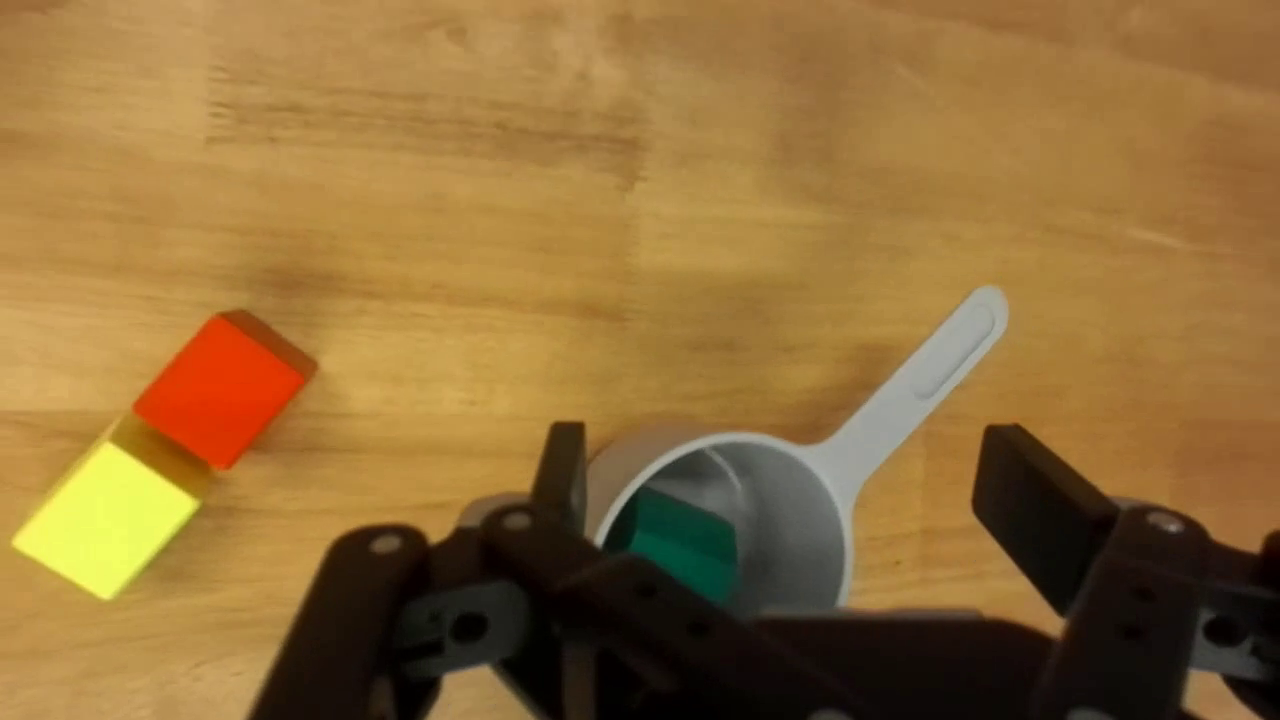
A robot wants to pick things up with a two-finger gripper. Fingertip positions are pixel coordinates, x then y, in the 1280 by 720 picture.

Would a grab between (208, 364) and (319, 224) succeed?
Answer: No

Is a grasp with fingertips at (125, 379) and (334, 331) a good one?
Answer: Yes

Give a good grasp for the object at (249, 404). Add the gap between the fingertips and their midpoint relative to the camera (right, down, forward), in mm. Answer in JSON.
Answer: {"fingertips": [[162, 325], [314, 433]], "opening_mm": 51, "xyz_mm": [-118, 5, 216]}

